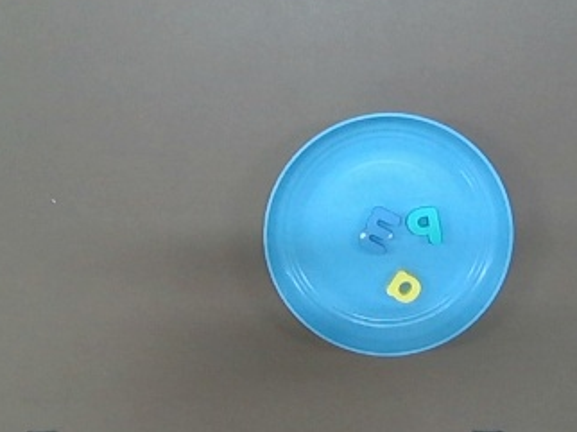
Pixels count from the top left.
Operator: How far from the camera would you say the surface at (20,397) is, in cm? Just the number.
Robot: 62.9
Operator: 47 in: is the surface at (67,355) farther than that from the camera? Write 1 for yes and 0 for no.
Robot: 0
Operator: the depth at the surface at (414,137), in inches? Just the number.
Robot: 21.5
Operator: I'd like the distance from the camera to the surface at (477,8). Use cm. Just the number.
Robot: 53.4
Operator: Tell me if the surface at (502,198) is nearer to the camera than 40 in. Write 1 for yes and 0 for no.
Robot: 1
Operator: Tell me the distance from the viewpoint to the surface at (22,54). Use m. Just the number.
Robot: 0.571
